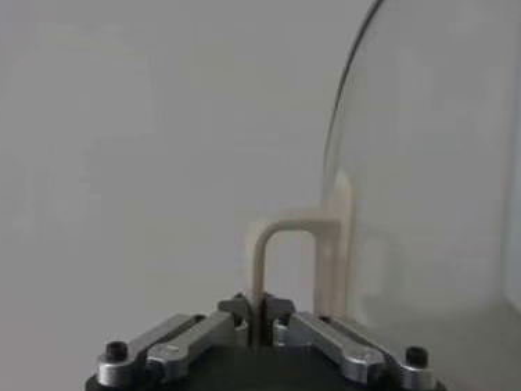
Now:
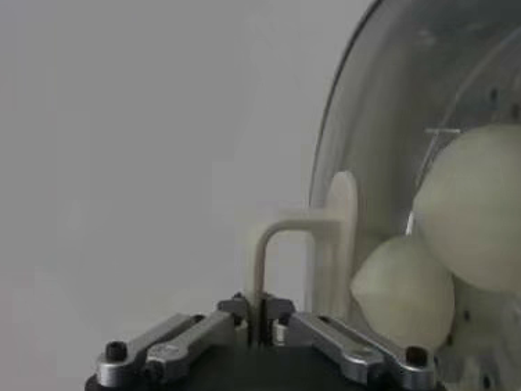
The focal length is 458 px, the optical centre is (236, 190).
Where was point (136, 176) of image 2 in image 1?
out of view
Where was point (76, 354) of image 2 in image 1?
[173, 53]
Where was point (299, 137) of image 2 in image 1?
out of view
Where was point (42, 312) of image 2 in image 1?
[137, 18]
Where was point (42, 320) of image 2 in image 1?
[138, 26]
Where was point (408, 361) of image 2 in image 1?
on the gripper
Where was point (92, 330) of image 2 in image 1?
[183, 28]
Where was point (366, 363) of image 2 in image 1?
on the gripper
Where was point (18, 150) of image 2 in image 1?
out of view
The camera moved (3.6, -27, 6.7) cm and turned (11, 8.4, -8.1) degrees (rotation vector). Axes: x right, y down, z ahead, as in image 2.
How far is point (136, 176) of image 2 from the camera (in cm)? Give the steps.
Match in image 1: out of view, so can't triangulate
Depth by eye ≈ 51.3 cm
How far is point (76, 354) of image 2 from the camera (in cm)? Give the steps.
Match in image 1: (173, 53)
Lens distortion: small
Corrected for the turn = (173, 53) rotated by (-11, -8.4, 8.1) degrees = (121, 130)
Disparity in y = 130 - 354 = -224 px
Pixels from centre = 130 - 190 = -60 px
Depth = (focal length × move down - pixels from centre × move ahead) / disparity = (458 × (-27) - (-60) × 6.7) / (-224) = (-12366 - (-402)) / (-224) = -11964 / (-224) = 53.4 cm
